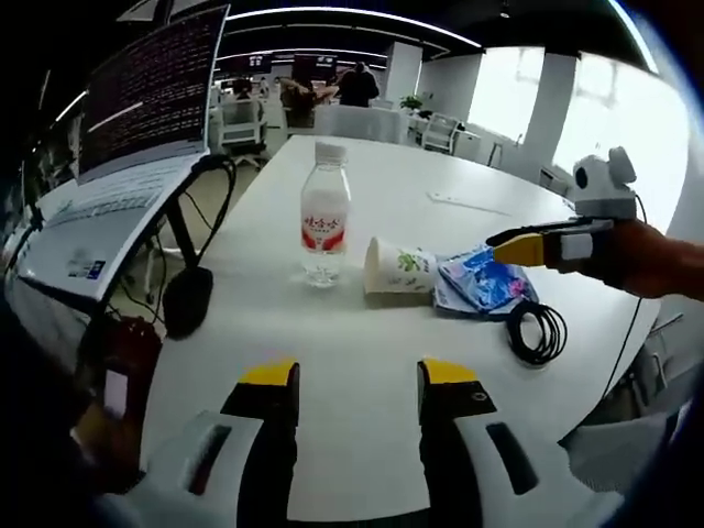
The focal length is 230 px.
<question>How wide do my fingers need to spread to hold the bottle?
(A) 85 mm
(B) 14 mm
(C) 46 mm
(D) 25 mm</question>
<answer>(C) 46 mm</answer>
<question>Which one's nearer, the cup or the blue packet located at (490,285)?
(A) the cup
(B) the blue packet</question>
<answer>(A) the cup</answer>
